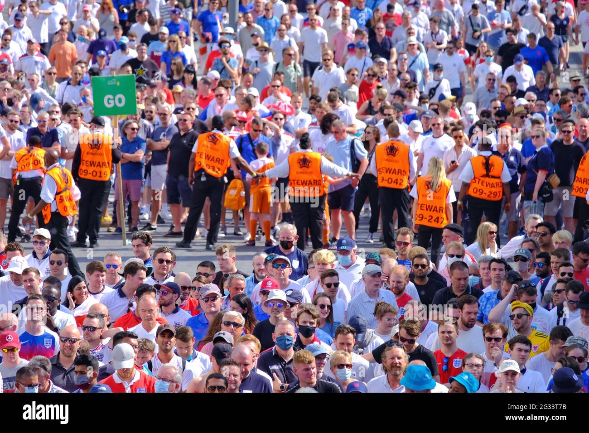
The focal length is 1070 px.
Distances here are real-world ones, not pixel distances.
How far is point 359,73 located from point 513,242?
7.98 meters

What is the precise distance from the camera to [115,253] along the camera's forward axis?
36.0 feet

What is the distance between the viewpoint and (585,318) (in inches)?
361

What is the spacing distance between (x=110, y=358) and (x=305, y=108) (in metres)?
12.2

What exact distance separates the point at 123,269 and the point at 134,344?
14.7ft

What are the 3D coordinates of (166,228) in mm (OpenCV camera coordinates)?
(-1855, 181, 15531)

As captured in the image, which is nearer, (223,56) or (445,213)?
(445,213)

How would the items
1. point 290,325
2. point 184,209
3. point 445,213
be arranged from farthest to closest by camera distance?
point 184,209 > point 445,213 > point 290,325

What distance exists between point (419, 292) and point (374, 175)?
4.28 meters

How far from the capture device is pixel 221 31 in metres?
20.6

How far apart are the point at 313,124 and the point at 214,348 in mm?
8634

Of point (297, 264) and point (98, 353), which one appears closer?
point (98, 353)

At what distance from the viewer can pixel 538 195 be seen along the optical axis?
1405cm

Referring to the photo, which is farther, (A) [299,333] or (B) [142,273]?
(B) [142,273]

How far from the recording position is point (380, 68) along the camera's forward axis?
18438 mm

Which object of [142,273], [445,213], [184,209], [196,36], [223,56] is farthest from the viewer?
[196,36]

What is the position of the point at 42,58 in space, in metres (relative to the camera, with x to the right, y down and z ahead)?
(-4.55, -2.86, 19.36)

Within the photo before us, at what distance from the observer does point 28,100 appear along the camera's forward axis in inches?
703

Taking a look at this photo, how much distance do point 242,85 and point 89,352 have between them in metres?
9.22

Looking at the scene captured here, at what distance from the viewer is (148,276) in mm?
10734

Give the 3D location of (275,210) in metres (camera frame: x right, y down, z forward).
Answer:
(-0.26, -0.08, 14.67)

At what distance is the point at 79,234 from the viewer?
14.3 m
